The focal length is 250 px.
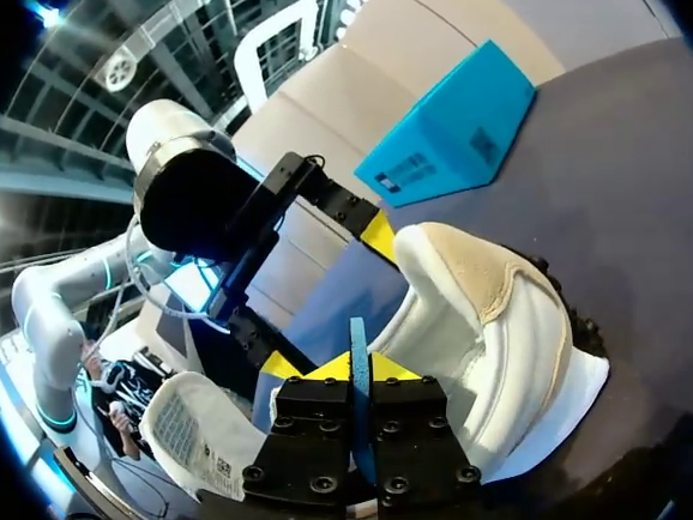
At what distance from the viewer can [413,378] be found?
3.37 inches

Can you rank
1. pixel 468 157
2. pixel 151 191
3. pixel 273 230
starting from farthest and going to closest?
pixel 468 157, pixel 273 230, pixel 151 191

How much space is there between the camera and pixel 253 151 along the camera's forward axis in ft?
5.847

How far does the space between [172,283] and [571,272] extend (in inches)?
79.14

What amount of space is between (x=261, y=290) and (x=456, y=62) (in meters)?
2.471

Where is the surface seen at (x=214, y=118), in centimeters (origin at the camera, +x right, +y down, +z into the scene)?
(-308.6, -322.6, 453.8)

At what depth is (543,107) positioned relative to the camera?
26.0 cm

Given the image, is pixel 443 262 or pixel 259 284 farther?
pixel 259 284

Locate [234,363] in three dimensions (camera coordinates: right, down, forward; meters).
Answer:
(-0.951, 0.862, 1.845)

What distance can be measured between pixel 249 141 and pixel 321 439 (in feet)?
6.958

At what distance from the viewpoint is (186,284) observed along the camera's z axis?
1551 millimetres

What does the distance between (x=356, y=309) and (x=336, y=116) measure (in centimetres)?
188.7

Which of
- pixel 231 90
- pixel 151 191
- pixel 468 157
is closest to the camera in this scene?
pixel 151 191

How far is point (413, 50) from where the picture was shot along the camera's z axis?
4.968 feet

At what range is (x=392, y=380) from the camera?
83mm

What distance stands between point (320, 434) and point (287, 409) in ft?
0.048

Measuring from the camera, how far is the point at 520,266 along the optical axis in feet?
0.266

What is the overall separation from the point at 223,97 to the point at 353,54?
172.98 inches

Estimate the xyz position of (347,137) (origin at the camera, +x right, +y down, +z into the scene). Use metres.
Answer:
(-0.006, -0.993, 1.874)

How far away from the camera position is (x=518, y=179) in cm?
24.0

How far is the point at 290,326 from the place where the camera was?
31.72 inches

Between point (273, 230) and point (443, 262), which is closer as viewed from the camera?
point (443, 262)

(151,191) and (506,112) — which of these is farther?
(506,112)
